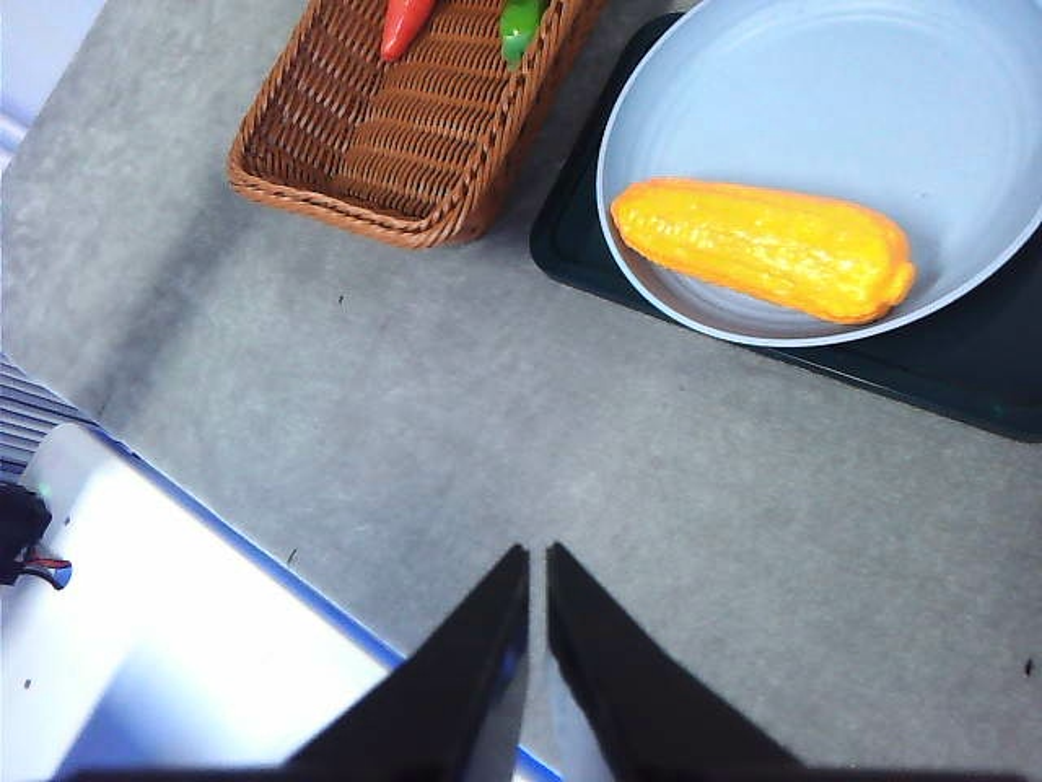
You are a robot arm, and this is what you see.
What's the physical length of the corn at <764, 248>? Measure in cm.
I make the corn at <764, 248> about 13.2 centimeters.

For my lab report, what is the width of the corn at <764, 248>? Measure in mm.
That'd be about 44 millimeters.

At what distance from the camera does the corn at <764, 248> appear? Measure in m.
Maybe 0.301 meters.

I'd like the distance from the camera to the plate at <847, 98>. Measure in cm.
34.8 centimeters from the camera.

